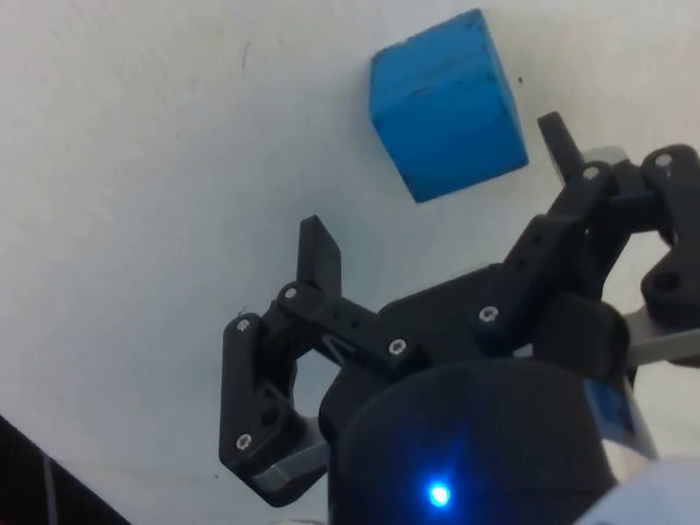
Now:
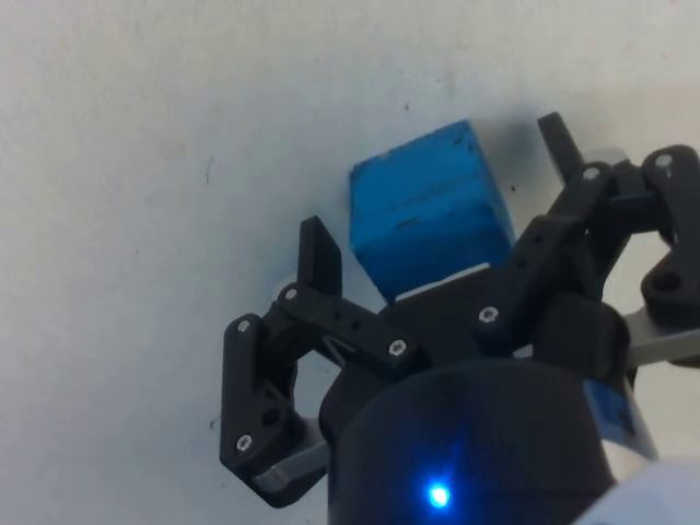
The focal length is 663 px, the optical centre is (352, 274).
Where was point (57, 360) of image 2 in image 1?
[100, 244]
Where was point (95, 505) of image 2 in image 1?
[127, 397]
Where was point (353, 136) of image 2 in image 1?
[376, 23]
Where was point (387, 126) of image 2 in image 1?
[407, 13]
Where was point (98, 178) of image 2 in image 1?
[146, 60]
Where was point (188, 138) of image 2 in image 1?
[228, 21]
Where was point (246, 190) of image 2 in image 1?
[277, 76]
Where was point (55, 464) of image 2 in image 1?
[93, 352]
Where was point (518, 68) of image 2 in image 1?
out of view
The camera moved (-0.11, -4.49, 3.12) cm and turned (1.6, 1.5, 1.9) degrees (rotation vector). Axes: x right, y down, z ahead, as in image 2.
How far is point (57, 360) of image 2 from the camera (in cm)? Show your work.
In image 1: (100, 244)
Lens distortion: small
With the camera's turn undone = (100, 244) rotated by (-1.6, -1.5, -1.9) degrees = (80, 271)
Parallax in y = 271 − 360 = -89 px
Pixels from centre = 271 − 274 = -3 px
Depth = (focal length × move down − pixels from centre × move ahead) ÷ parallax = (663 × (-4.49) − (-3) × 3.12) ÷ (-89) = (-2976.87 − (-9.36)) ÷ (-89) = -2967.51 ÷ (-89) = 33.3 cm
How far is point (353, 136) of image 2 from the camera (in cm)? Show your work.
In image 1: (376, 23)
Lens distortion: small
With the camera's turn undone = (376, 23) rotated by (-1.6, -1.5, -1.9) degrees = (351, 44)
Parallax in y = 44 − 136 = -92 px
Pixels from centre = 44 − 274 = -230 px
Depth = (focal length × move down − pixels from centre × move ahead) ÷ parallax = (663 × (-4.49) − (-230) × 3.12) ÷ (-92) = (-2976.87 − (-717.6)) ÷ (-92) = -2259.27 ÷ (-92) = 24.6 cm
